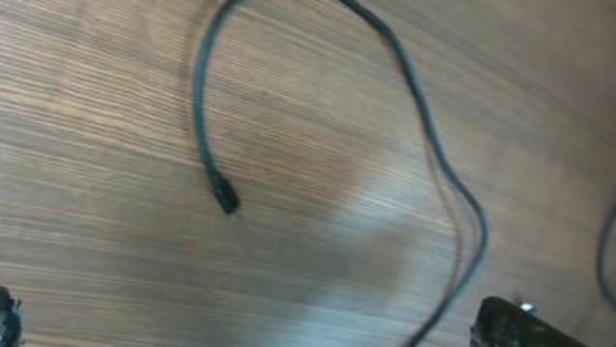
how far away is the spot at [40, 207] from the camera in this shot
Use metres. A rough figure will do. 0.27 metres
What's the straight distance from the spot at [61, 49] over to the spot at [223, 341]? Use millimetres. 223 millimetres
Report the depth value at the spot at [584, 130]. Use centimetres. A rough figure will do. 55 centimetres
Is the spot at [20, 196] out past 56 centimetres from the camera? no
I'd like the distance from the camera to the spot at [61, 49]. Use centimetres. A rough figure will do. 27 centimetres
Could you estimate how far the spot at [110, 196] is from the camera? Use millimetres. 293 millimetres
